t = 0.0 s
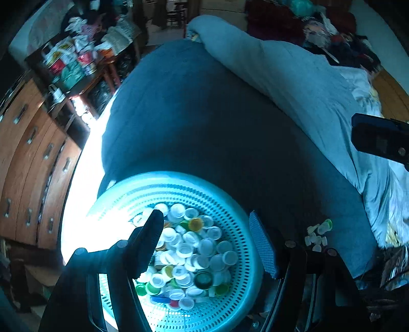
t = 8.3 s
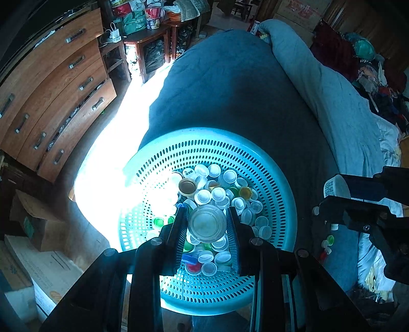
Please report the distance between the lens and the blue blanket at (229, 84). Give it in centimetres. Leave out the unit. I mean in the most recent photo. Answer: 44.7
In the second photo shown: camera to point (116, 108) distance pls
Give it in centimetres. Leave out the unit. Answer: 87.2
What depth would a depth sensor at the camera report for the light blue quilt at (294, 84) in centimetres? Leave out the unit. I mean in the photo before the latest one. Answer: 47.7
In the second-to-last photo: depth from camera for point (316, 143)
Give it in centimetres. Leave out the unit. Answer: 45.9
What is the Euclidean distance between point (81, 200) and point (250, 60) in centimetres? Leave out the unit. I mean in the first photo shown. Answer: 80.0
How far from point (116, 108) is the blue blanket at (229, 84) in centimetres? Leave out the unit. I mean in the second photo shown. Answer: 80.7
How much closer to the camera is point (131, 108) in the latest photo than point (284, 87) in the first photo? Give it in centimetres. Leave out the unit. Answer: 14.6
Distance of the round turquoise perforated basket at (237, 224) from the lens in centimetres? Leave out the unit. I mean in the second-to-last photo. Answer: 26.4
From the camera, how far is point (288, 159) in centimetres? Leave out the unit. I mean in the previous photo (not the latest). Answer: 41.5
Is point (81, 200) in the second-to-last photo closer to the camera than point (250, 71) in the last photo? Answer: Yes.
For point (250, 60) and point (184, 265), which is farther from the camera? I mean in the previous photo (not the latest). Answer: point (250, 60)
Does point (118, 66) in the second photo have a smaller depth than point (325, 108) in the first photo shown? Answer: No.
